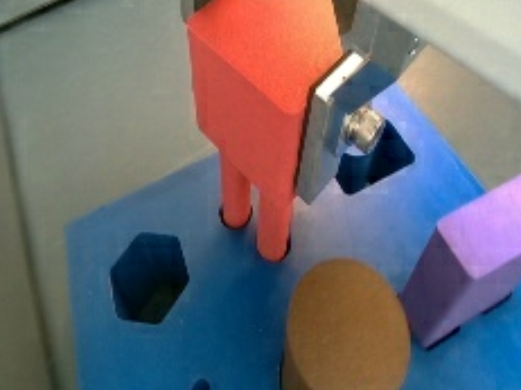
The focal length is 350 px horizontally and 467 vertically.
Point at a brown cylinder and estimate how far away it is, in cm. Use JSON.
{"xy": [343, 355], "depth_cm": 11.4}
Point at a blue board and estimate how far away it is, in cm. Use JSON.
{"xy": [95, 386], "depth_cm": 16.2}
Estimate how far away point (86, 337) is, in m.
0.176
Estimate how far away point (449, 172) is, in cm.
20.5
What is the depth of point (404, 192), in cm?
20.4
